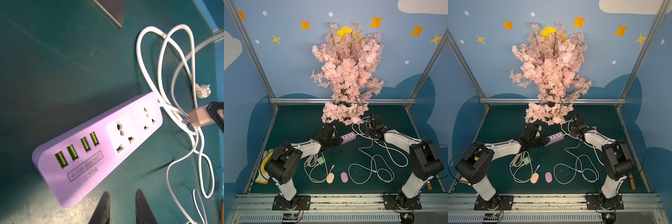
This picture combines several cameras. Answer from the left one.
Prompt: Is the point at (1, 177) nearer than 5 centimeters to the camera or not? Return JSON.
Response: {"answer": false}

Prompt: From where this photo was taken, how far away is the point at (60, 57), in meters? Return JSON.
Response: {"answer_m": 0.134}

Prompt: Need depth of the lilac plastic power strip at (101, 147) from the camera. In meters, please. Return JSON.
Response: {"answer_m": 0.116}

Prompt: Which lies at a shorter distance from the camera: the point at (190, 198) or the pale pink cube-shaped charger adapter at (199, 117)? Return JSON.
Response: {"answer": "pale pink cube-shaped charger adapter at (199, 117)"}

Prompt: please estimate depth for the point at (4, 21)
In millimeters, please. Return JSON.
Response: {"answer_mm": 112}

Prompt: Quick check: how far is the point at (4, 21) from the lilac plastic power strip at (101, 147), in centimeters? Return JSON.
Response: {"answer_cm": 12.3}

